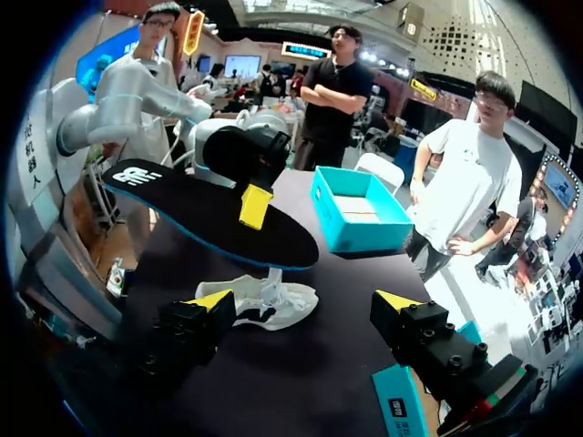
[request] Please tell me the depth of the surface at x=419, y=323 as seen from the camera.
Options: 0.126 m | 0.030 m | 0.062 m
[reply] 0.062 m
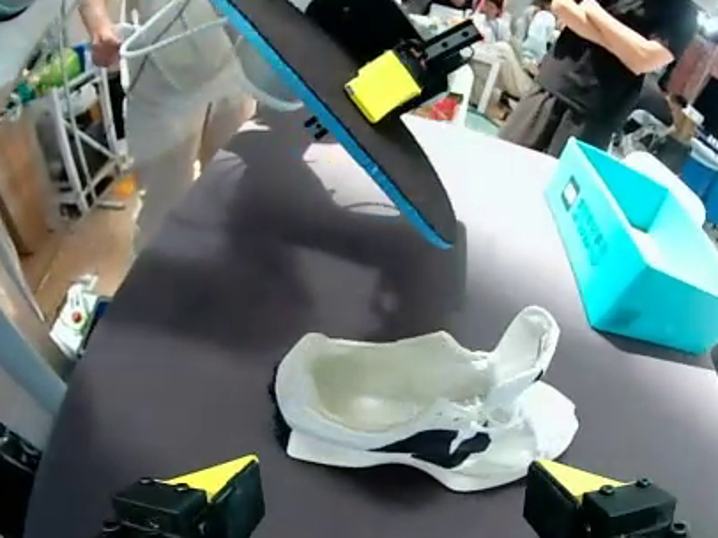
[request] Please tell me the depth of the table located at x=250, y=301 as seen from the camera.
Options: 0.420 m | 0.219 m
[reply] 0.420 m
